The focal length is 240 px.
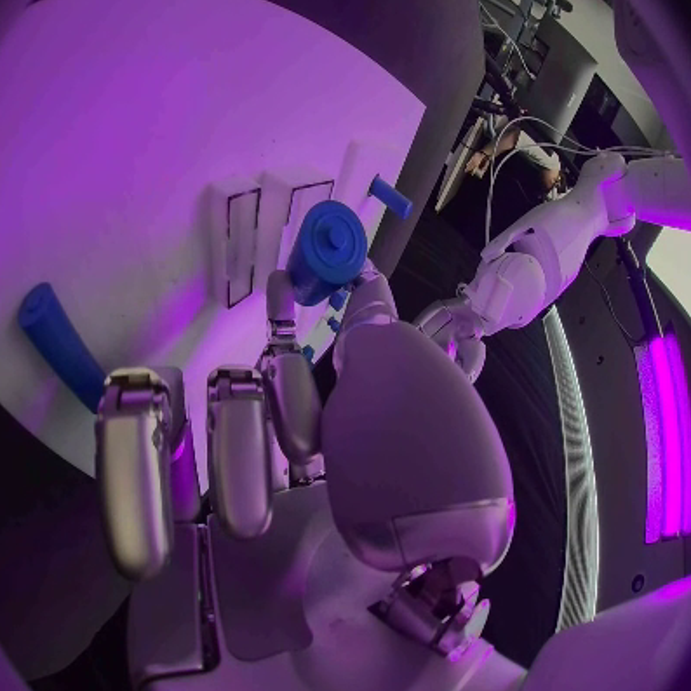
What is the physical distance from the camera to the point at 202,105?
58 mm

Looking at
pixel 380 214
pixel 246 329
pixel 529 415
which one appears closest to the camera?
pixel 246 329

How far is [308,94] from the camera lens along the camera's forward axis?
0.095m

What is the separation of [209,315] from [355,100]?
0.151 meters

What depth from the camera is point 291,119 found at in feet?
0.317

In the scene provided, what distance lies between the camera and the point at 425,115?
24.5cm

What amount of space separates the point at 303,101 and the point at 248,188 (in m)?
0.052

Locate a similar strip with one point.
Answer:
(578, 479)

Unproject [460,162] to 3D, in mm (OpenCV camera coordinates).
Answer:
(834, -1032, 1370)

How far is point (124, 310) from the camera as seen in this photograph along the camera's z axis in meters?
0.071

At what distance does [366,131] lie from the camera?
159mm

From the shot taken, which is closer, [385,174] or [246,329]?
[246,329]

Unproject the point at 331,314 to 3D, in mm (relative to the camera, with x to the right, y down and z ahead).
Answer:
(-21, -38, 349)

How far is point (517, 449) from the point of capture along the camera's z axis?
1166mm

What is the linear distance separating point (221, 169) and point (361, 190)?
0.486 ft

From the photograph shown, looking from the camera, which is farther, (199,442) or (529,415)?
(529,415)

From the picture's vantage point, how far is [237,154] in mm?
84
